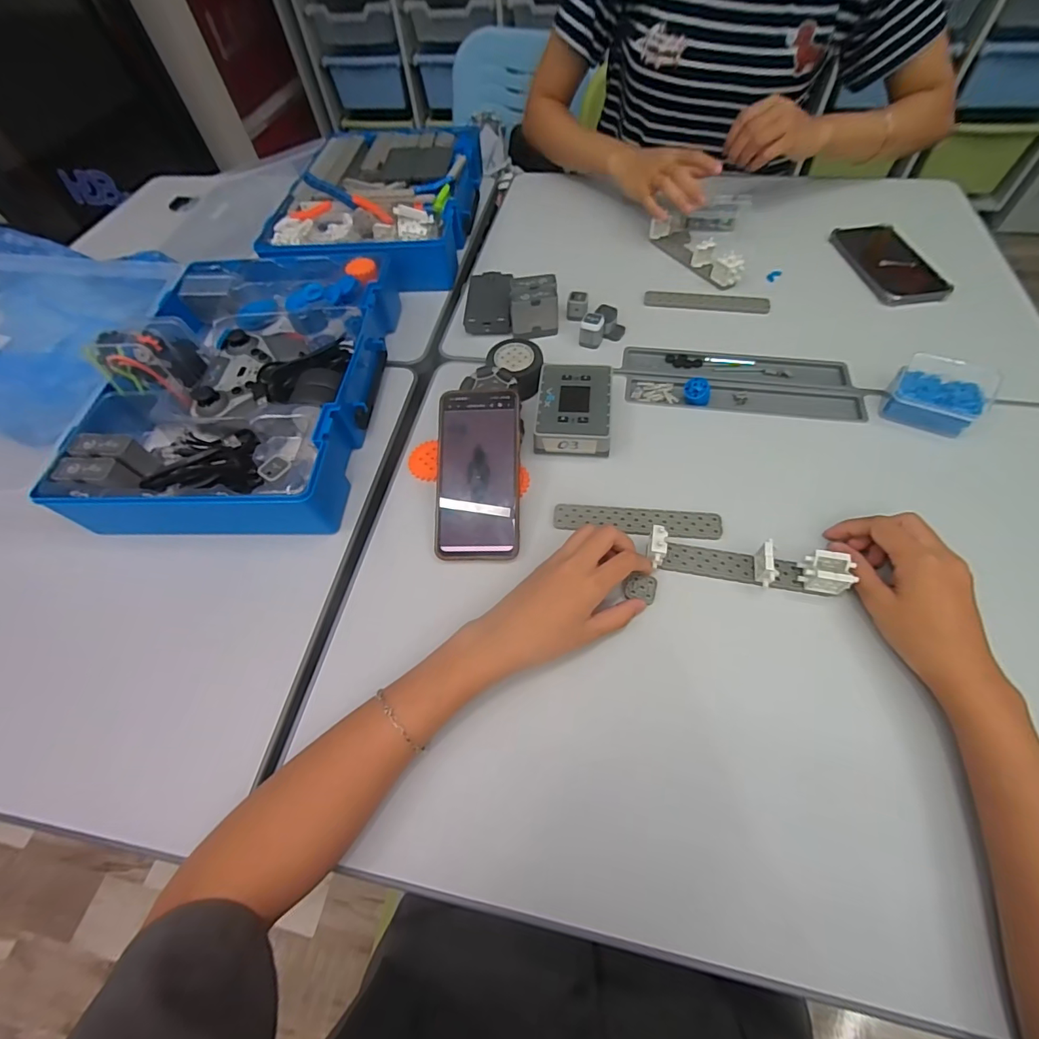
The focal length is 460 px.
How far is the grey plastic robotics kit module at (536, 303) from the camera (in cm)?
55.9
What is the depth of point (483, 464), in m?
0.424
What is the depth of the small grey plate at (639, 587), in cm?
39.2
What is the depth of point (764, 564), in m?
0.370
